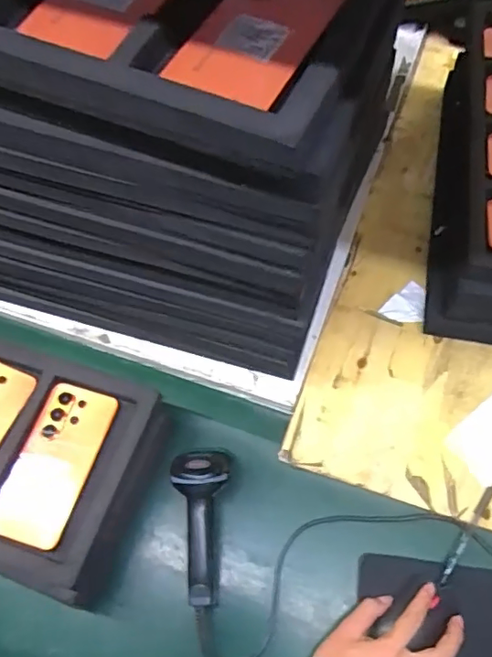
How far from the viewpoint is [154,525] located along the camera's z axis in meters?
0.615

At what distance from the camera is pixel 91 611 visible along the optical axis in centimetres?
58.4

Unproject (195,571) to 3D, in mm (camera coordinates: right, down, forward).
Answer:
(-51, 263, 554)

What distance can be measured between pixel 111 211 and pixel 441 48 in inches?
29.72

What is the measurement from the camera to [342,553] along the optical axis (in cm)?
59.5

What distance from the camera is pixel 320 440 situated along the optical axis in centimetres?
65.1

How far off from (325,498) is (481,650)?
232mm

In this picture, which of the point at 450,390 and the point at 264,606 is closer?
the point at 264,606

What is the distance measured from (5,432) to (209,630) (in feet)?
1.046

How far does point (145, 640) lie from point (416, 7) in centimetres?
104.2

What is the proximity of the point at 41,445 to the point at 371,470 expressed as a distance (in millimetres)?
378

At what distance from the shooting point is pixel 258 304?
533mm

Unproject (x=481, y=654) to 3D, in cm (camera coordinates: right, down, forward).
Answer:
(25.7, 35.7, 53.2)

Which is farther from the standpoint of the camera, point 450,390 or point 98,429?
point 450,390

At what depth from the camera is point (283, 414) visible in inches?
26.26

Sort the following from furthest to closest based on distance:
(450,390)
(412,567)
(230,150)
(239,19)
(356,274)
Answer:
(356,274) → (450,390) → (412,567) → (239,19) → (230,150)

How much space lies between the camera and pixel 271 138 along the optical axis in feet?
1.054

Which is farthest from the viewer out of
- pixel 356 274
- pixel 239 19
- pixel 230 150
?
pixel 356 274

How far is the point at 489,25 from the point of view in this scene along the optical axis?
80.8 centimetres

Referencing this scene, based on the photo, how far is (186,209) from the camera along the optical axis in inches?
17.31

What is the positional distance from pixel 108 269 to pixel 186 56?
0.263 meters

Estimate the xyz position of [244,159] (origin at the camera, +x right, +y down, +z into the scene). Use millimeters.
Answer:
(2, -100, 346)

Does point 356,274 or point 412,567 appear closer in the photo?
point 412,567
